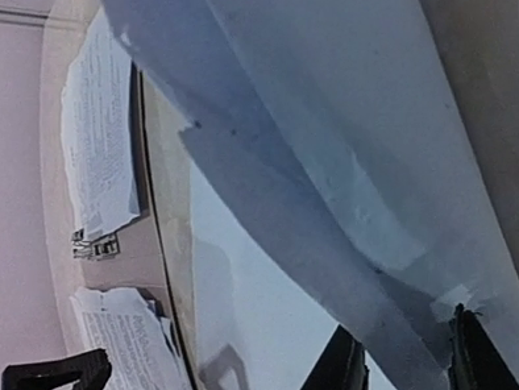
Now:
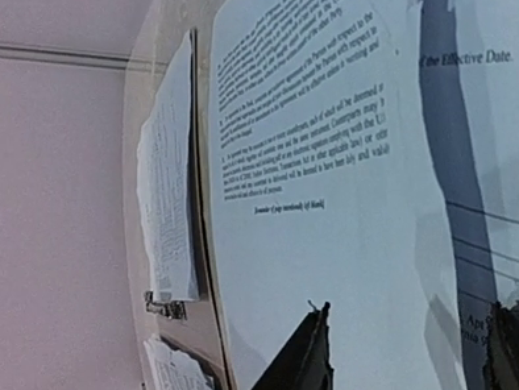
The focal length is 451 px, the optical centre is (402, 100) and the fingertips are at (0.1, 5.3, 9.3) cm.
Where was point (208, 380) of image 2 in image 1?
[149, 303]
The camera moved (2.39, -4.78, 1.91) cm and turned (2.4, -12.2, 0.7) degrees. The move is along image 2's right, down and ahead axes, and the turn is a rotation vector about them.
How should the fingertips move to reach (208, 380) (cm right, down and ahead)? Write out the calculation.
In image 1: (149, 303)
Lens distortion: too large to triangulate
Depth ≈ 25.7 cm
Right of the camera ≈ -13.8 cm
Down from the camera ≈ 19.9 cm
From the fingertips = (right, down, depth) − fingertips = (-13.8, 19.9, 25.7) − (0.1, 5.3, 9.3) = (-13.9, 14.6, 16.4) cm
Would the fingertips close on that exact spot? no
